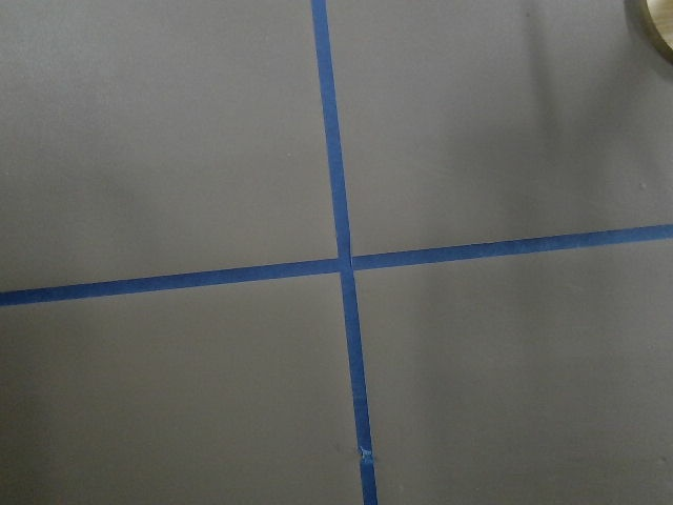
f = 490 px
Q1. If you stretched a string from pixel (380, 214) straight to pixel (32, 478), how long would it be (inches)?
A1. 12.1 in

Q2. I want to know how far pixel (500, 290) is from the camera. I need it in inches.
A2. 13.2 in

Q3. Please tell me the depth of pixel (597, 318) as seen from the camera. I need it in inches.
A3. 13.2 in

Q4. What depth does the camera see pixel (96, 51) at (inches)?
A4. 13.1 in

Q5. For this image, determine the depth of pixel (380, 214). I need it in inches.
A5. 13.2 in

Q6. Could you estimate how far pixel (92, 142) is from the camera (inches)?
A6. 13.2 in

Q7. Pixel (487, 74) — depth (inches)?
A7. 13.0 in

